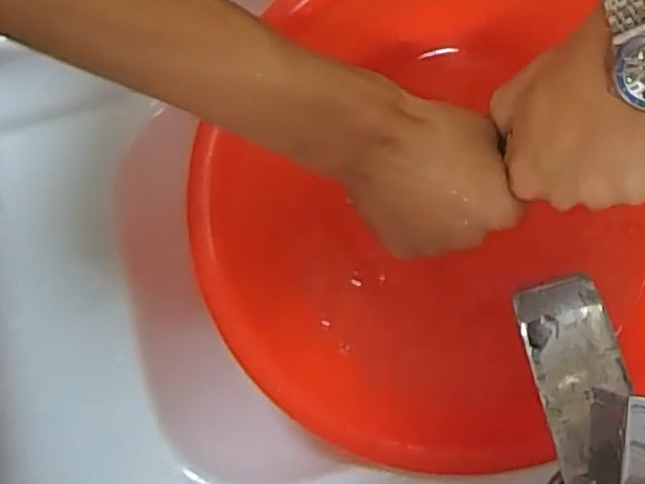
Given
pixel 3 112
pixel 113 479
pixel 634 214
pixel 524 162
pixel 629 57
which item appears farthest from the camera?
pixel 3 112

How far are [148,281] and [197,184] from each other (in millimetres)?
118

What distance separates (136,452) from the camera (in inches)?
19.06

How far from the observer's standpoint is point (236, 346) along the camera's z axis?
425mm

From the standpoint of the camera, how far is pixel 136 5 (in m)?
0.28

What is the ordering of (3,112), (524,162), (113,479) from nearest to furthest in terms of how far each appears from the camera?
(524,162) < (113,479) < (3,112)

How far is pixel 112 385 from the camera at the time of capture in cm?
48.7

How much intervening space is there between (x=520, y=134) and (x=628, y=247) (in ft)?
0.44

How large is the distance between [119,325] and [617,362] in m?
0.34

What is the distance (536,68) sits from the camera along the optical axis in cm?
33.6

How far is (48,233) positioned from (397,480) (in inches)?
11.69

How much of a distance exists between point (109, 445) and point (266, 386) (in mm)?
121

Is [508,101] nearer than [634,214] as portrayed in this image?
Yes

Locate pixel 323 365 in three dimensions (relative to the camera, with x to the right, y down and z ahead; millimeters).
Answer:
(5, 79, 445)

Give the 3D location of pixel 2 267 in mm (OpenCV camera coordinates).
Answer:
(-207, 14, 508)

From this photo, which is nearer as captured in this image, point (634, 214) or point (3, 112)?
point (634, 214)

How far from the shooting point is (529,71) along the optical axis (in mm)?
339

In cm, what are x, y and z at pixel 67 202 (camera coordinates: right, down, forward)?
(-17.0, -3.1, 51.2)

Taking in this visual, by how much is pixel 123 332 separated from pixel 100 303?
25 mm

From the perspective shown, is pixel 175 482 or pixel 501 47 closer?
pixel 501 47

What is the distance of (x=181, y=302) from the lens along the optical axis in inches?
19.81

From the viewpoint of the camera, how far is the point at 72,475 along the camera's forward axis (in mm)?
470

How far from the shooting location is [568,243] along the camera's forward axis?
0.44 m
